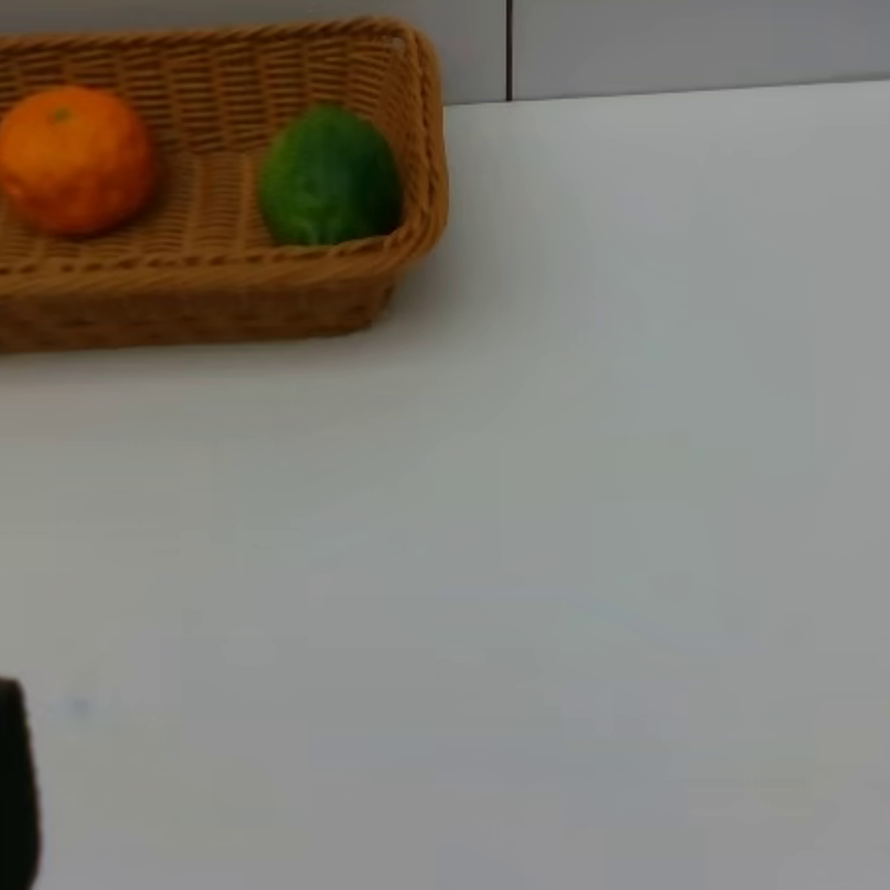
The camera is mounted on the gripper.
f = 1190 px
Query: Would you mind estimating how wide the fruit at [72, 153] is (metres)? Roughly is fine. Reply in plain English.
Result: My estimate is 0.07 m.
